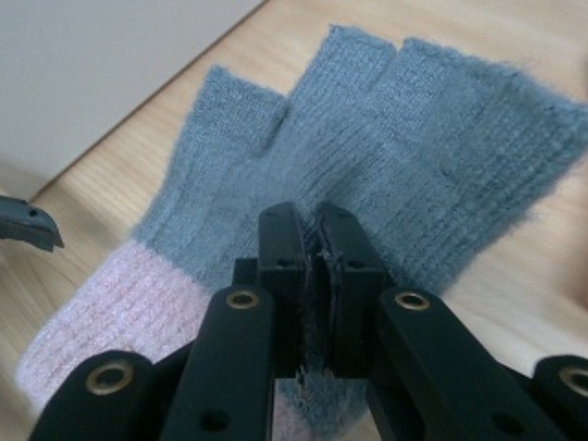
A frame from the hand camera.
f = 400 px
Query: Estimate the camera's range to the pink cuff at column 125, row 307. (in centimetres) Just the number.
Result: 15.7
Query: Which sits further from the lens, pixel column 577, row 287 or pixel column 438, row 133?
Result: pixel column 577, row 287
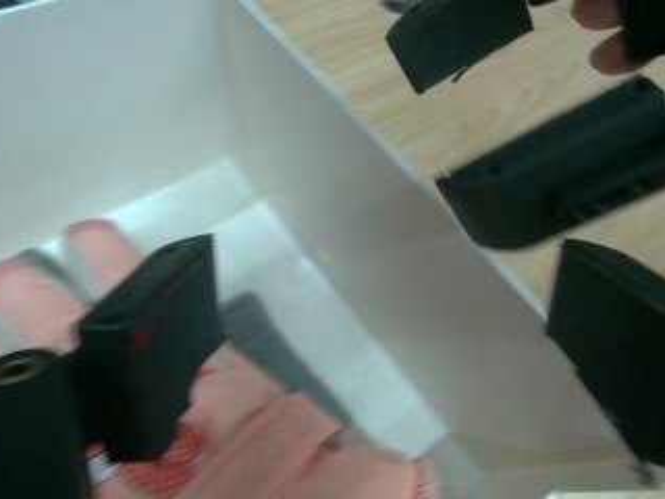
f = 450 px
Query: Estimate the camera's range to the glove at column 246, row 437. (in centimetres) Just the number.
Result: 15.1
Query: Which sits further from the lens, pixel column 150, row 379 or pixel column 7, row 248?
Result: pixel column 7, row 248
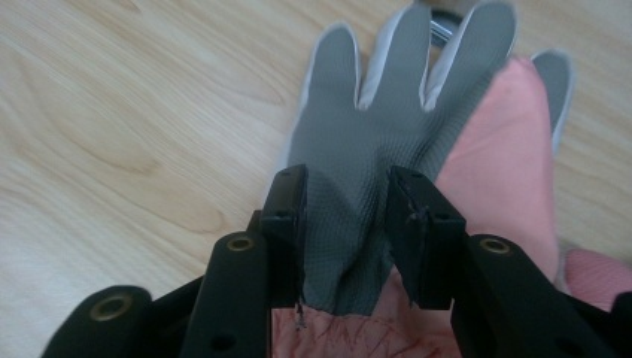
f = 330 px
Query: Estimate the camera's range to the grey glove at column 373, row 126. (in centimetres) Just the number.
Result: 11.0
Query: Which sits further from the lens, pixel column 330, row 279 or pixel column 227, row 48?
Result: pixel column 227, row 48
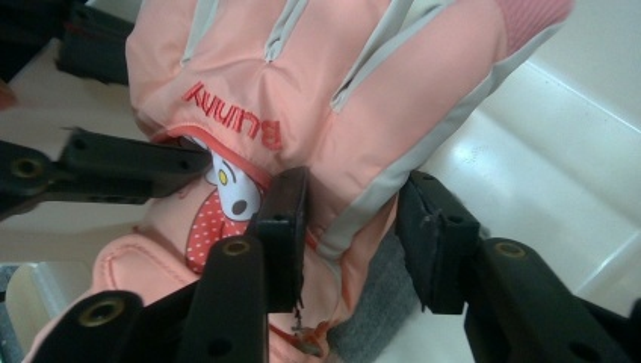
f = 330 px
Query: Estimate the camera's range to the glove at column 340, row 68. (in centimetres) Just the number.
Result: 9.4
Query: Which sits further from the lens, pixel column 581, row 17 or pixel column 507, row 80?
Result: pixel column 507, row 80
